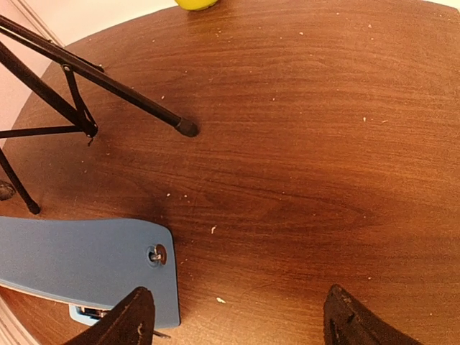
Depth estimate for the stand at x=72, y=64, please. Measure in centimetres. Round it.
Depth: 18 centimetres.
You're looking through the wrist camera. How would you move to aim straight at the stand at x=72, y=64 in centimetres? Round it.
16 centimetres left and 11 centimetres up.
